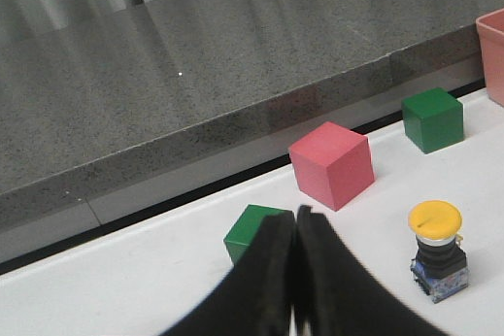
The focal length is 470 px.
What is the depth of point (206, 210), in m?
0.541
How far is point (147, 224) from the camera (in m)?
0.544
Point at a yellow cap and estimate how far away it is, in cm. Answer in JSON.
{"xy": [435, 219], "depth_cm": 34.9}
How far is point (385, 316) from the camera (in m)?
0.072
